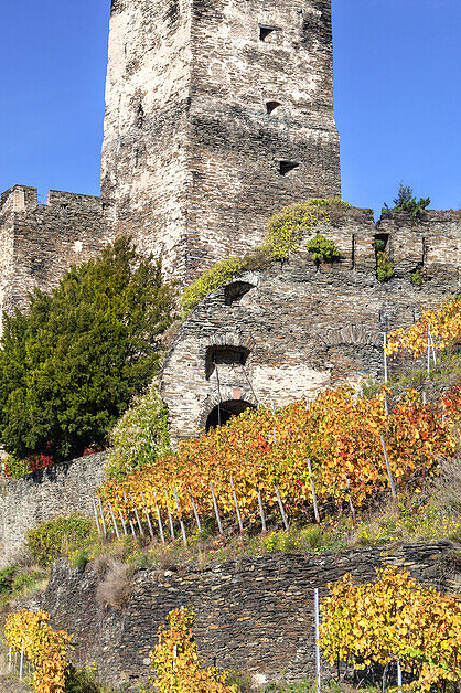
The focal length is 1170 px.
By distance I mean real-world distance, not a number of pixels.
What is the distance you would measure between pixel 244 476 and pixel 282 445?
2.47ft

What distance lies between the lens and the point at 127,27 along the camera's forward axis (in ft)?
106

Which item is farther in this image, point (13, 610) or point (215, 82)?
point (215, 82)

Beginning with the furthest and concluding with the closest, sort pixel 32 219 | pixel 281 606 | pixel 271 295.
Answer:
pixel 32 219, pixel 271 295, pixel 281 606

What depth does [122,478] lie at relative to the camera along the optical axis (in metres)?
22.3

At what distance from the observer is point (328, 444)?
1670 centimetres

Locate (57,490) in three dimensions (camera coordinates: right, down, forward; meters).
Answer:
(-3.60, 3.00, 24.32)

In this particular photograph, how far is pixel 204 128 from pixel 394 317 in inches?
281

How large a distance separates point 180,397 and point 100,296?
483 cm

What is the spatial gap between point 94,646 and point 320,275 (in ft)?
37.4

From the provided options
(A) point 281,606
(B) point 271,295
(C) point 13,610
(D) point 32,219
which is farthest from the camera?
(D) point 32,219

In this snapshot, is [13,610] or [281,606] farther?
[13,610]

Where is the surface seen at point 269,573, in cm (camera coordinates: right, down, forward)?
(50, 291, 1503)

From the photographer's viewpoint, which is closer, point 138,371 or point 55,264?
point 138,371

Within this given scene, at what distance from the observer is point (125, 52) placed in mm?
32136

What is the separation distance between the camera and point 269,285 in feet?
85.6

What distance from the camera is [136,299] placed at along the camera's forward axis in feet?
92.1

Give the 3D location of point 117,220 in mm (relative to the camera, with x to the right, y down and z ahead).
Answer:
(-3041, -3398, 31312)

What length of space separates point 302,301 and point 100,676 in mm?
11251

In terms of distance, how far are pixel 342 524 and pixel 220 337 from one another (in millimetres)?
9989

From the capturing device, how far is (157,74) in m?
30.8

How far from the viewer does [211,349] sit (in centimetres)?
2508

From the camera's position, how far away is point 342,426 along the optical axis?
663 inches
